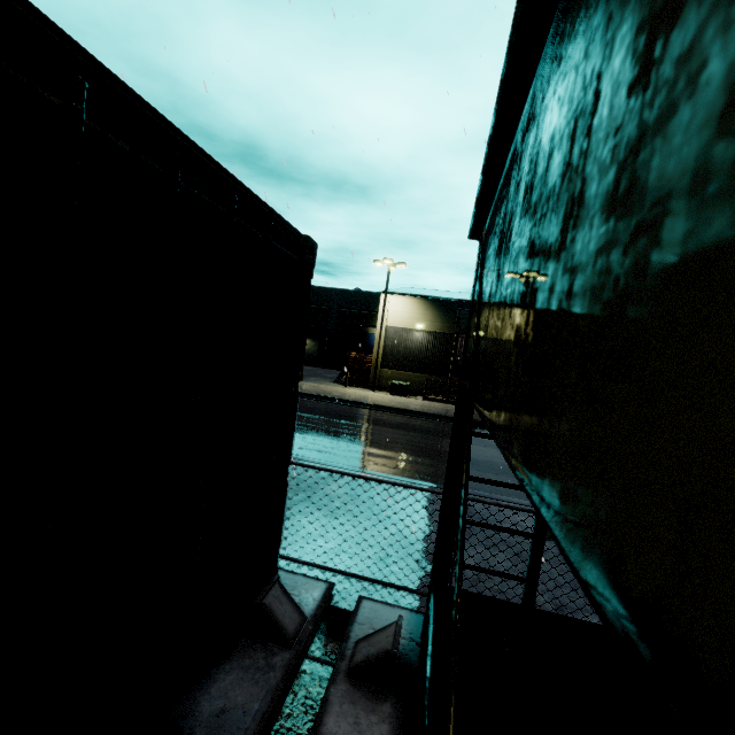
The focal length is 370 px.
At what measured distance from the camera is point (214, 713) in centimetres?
187

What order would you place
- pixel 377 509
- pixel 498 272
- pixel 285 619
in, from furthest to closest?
pixel 377 509 > pixel 285 619 > pixel 498 272

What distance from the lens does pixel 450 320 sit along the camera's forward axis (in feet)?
94.6

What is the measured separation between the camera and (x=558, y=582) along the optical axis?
19.4ft

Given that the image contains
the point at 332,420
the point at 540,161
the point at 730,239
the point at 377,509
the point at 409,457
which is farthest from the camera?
the point at 332,420

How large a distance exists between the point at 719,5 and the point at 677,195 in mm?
126

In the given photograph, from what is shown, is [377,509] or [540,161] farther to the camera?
[377,509]

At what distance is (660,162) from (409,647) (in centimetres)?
295

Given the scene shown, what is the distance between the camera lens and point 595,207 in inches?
17.4

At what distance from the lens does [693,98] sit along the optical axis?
27cm

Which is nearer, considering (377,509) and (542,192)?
(542,192)

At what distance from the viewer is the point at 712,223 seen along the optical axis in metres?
0.23

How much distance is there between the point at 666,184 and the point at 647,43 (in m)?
0.19

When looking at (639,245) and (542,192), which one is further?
(542,192)

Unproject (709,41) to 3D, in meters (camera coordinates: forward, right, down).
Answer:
(0.26, 0.24, -0.23)

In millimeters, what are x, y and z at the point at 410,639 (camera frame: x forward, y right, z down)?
(2516, 295, 1859)

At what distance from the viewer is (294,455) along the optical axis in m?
10.4

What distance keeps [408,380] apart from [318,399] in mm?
9798

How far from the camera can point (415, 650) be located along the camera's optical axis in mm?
2424

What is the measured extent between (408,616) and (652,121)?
3.17 m

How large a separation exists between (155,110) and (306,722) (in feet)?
15.1

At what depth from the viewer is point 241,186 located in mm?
1802

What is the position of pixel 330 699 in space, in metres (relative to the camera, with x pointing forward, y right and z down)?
(2.02, -0.20, 1.82)
